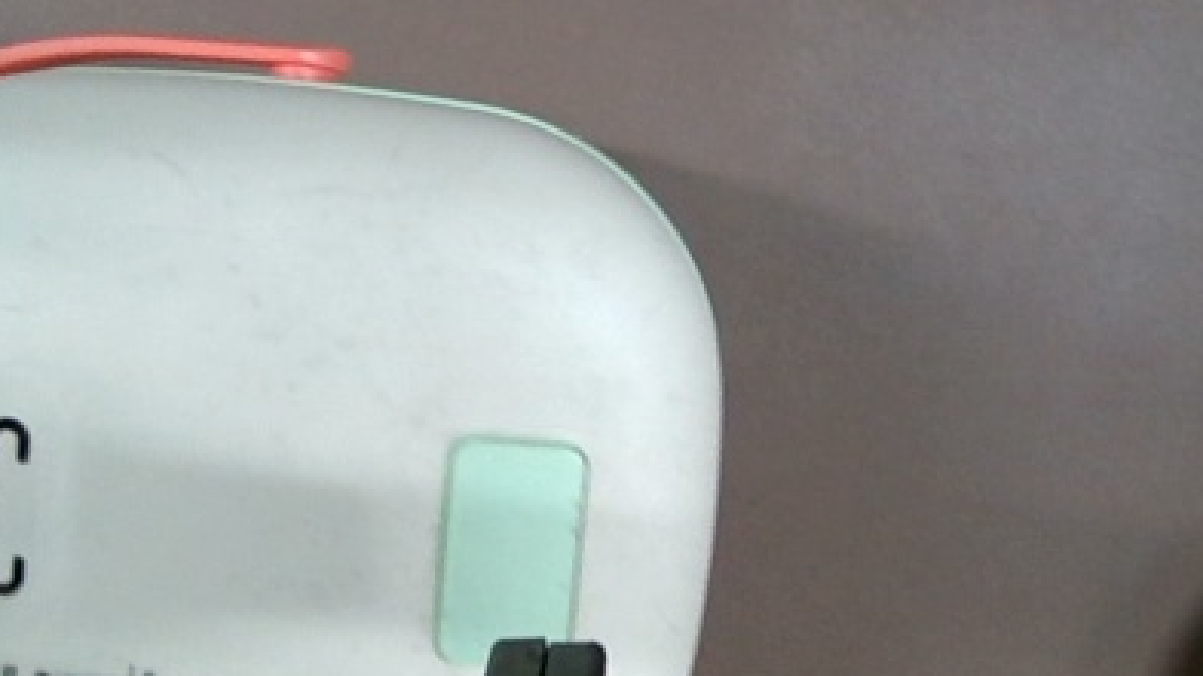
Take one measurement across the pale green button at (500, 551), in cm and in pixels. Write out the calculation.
True size ≈ 2.5 cm
Edge pixels: (441, 548), (579, 556)
Size in pixels = sqrt((579 - 441)^2 + (556 - 548)^2) = 138 px
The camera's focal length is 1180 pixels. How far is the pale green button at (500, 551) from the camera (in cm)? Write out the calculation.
Distance from the camera = focal length * true size / size in pixels = 1180 * 2.5 / 138 = 21.4 cm
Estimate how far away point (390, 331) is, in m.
0.213
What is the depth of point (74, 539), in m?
0.216
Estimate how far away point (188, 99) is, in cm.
22.2
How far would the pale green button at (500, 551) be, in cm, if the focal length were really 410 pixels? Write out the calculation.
Distance from the camera = focal length * true size / size in pixels = 410 * 2.5 / 138 = 7.4 cm
